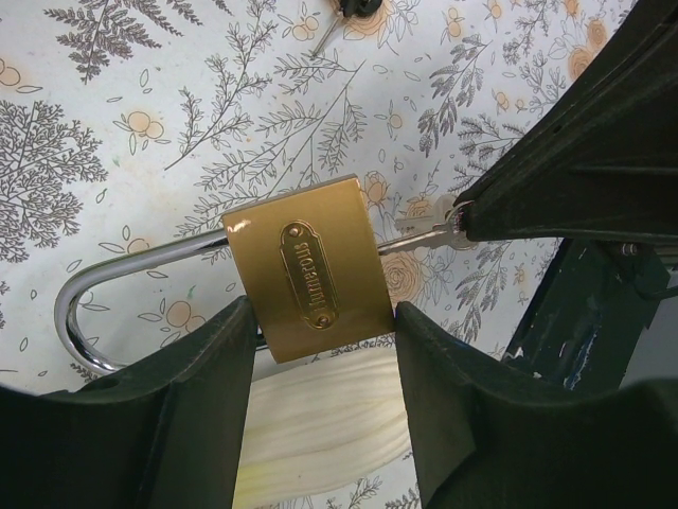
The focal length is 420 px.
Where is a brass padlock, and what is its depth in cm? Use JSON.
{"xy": [302, 246], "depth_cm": 13.2}
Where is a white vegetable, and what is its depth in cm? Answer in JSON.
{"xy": [325, 423], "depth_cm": 19.0}
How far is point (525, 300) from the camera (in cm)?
30.8
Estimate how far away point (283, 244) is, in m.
0.131
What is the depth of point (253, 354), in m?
0.141
